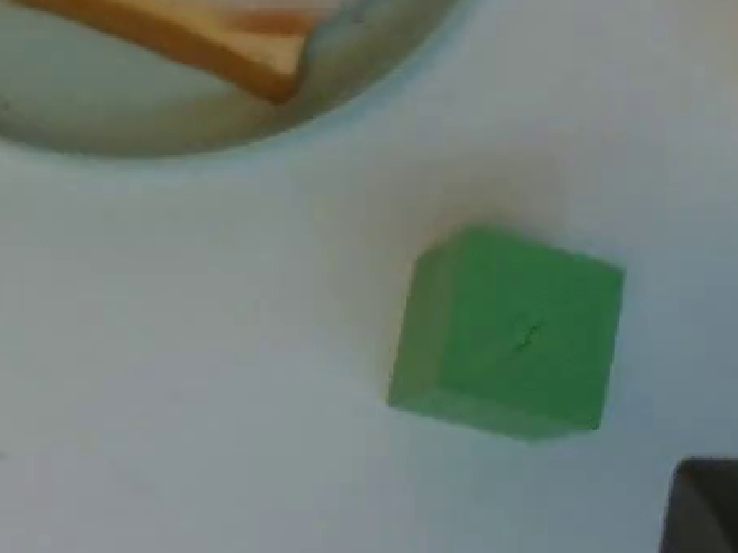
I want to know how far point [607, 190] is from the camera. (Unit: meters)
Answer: 0.349 meters
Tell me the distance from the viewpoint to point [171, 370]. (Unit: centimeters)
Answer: 31.2 centimeters
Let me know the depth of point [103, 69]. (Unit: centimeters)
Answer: 31.7 centimeters
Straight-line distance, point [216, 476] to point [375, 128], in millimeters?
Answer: 87 millimeters
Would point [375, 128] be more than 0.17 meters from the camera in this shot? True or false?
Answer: true
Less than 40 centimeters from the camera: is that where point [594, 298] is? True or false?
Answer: true
